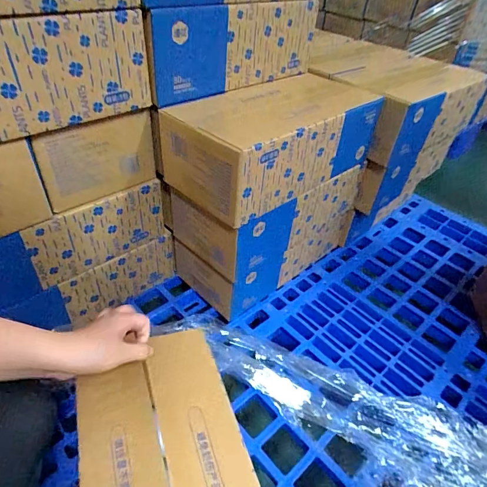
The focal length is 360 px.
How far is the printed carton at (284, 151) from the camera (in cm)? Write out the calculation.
Opposite edges: (161, 159), (382, 102)
Actual size ≈ 37.0 cm
Size in the image = √((382 − 161)² + (159 − 102)²) = 228 px
Distance from the camera = focal length × actual size / size in the image = 360 × 37.0 / 228 = 58.4 cm
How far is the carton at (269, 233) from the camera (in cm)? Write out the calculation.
Opposite edges: (167, 217), (357, 195)
Actual size ≈ 35.7 cm
Size in the image = √((357 − 167)² + (217 − 195)²) = 191 px
Distance from the camera = focal length × actual size / size in the image = 360 × 35.7 / 191 = 67.3 cm
